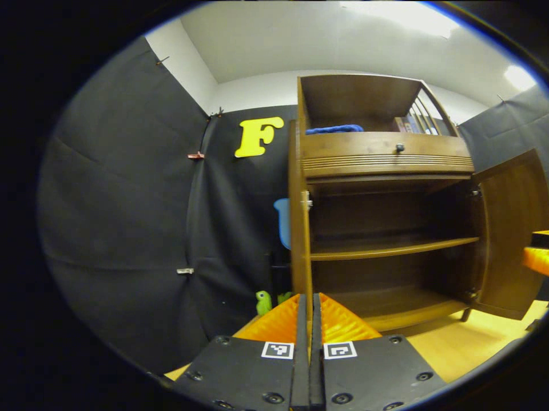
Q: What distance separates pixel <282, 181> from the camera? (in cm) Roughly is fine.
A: 97cm.
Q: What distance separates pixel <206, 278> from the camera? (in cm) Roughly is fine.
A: 88cm.
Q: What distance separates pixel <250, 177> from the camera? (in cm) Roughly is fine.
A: 100cm.
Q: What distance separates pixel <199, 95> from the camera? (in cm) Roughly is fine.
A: 156cm.
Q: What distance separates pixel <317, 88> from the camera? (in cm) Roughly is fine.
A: 70cm.
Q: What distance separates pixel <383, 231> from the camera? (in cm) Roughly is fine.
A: 67cm.
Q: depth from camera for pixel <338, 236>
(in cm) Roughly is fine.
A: 74cm.
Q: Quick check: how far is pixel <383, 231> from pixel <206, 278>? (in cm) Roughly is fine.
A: 93cm.
